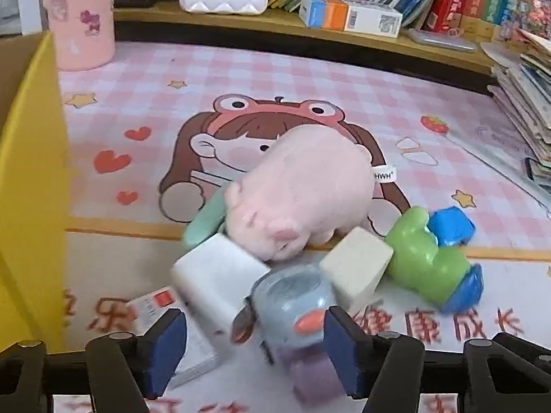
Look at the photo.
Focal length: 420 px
Q1. Does the pink plush pig at (302, 188) fit in 7 inches of space side to side? (yes/no)
A1. yes

Q2. Which is closest to the camera between the grey-blue duck toy at (291, 294) and the pink cylinder at (81, 3)?
A2. the grey-blue duck toy

Q3. Estimate how far from the lens the white block at (218, 278) is.
A3. 9.7 inches

Q4. Which is nearer to the camera, would you say: the cream block at (358, 269) or the pink cartoon mat at (332, 73)?
A4. the cream block

